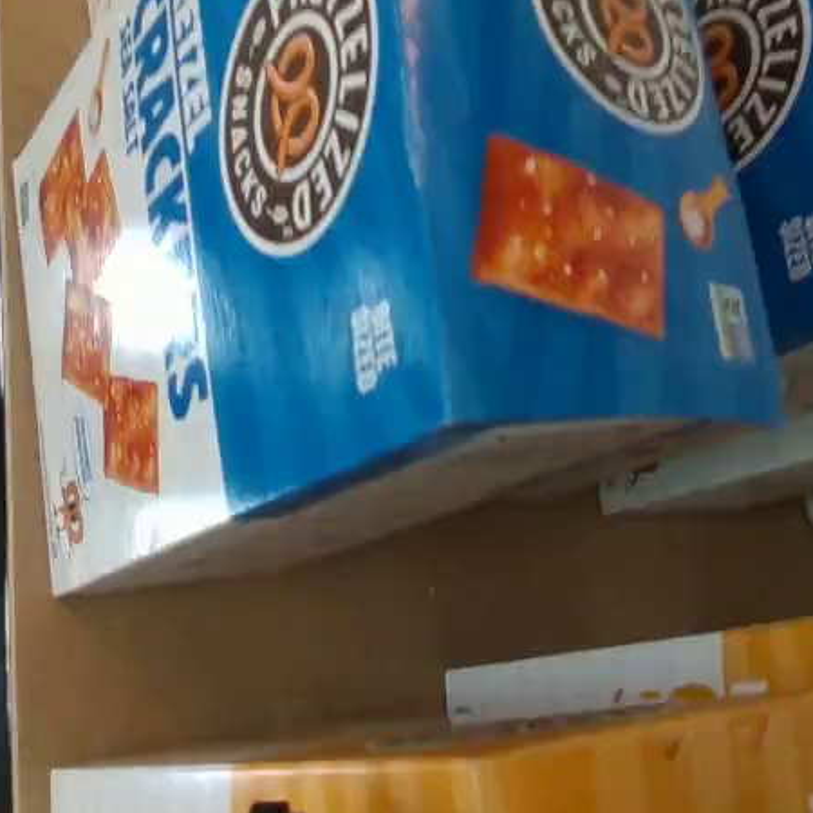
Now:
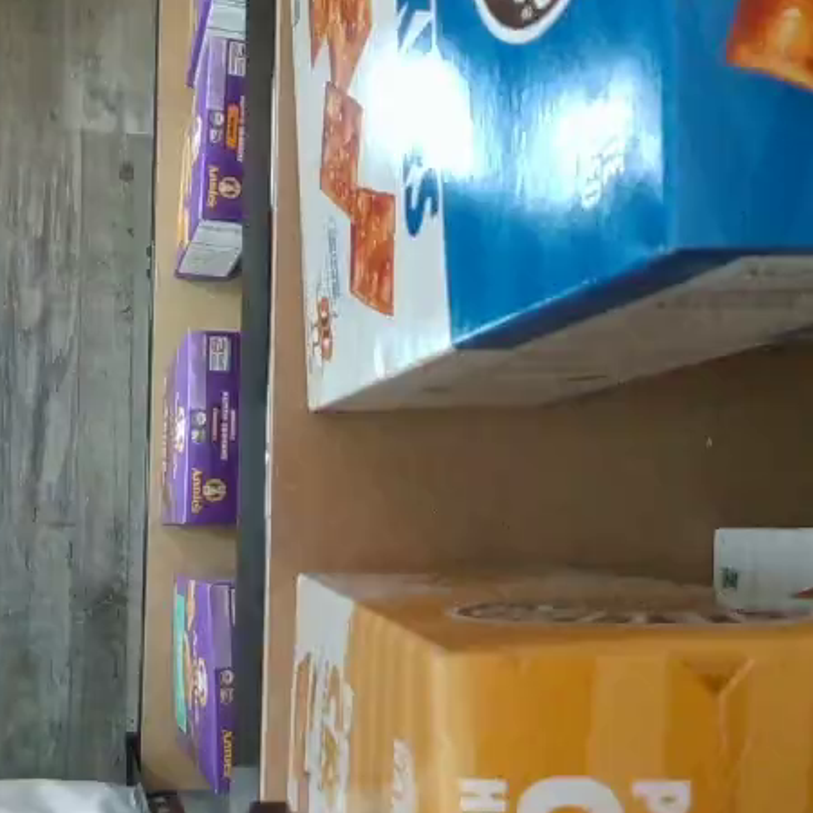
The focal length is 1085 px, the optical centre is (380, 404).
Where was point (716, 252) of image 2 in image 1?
[479, 424]
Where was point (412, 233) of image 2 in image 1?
[179, 417]
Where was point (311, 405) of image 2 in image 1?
[56, 591]
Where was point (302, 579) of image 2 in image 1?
[58, 774]
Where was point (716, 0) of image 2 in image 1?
[459, 230]
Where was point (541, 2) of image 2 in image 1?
[301, 224]
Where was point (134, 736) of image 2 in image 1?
out of view
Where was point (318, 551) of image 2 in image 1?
[71, 744]
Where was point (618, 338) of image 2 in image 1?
[377, 501]
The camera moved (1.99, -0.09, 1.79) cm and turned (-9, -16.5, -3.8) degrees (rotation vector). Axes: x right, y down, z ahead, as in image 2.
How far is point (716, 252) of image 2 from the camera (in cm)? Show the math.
Same point in image 1: (479, 424)
Lens distortion: small
Without the rotation = (479, 424) rotated by (9, 16.5, 3.8) degrees = (819, 265)
Shift in x = 819 - 716 = 103 px
Pixels from centre = 819 - 380 = 439 px
Depth = (focal length · move right - pixels from centre · move ahead) / shift = (1085 · 1.99 - 439 · 1.79) / 103 = (2159.15 - 785.81) / 103 = 1373.34 / 103 = 13.3 cm
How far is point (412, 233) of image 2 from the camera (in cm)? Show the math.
Same point in image 1: (179, 417)
Lens distortion: small
Without the rotation = (179, 417) rotated by (9, 16.5, 3.8) degrees = (499, 242)
Shift in x = 499 - 412 = 87 px
Pixels from centre = 499 - 380 = 119 px
Depth = (focal length · move right - pixels from centre · move ahead) / shift = (1085 · 1.99 - 119 · 1.79) / 87 = (2159.15 - 213.01) / 87 = 1946.14 / 87 = 22.4 cm
